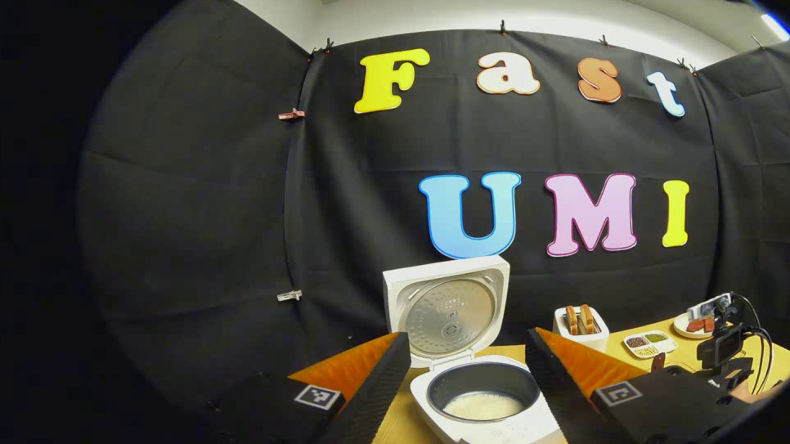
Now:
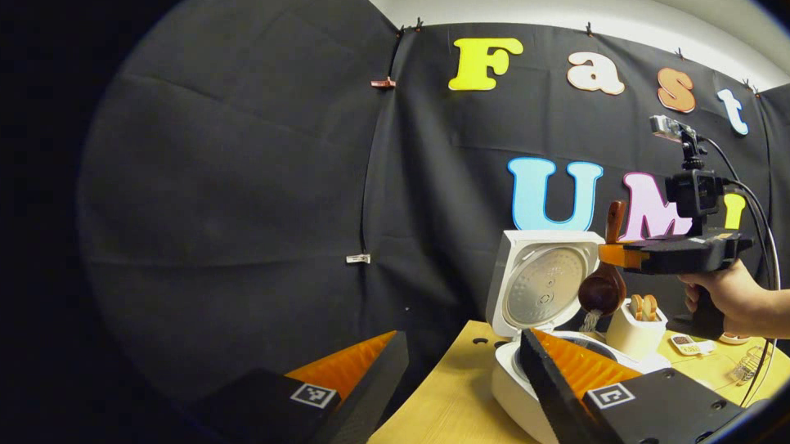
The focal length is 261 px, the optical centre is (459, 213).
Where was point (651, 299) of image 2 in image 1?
[587, 309]
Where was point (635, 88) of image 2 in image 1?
[552, 84]
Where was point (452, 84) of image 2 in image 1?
[358, 107]
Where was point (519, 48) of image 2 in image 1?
[426, 59]
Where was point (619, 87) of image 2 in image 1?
[534, 86]
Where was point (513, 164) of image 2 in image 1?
[424, 184]
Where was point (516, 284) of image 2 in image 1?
[410, 321]
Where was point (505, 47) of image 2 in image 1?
[411, 60]
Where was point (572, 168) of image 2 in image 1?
[486, 179]
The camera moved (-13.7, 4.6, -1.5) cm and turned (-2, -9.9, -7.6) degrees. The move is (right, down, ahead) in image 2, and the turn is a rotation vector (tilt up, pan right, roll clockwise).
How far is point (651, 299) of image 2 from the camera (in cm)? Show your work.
Match in image 1: (587, 309)
Lens distortion: too large to triangulate
Depth by eye ≈ 52.4 cm
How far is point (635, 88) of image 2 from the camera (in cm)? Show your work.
Match in image 1: (552, 84)
Lens distortion: too large to triangulate
Depth by eye ≈ 74.9 cm
